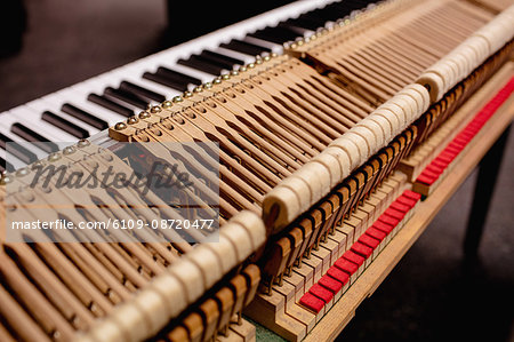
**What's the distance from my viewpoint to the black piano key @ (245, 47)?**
46.0 inches

